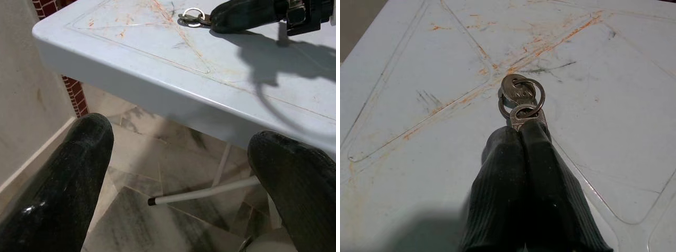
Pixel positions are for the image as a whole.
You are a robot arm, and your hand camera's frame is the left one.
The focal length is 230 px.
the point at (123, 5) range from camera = 281 mm
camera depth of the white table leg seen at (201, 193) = 796 mm
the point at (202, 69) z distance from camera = 215 mm
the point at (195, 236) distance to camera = 812 mm
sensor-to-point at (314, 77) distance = 217 mm
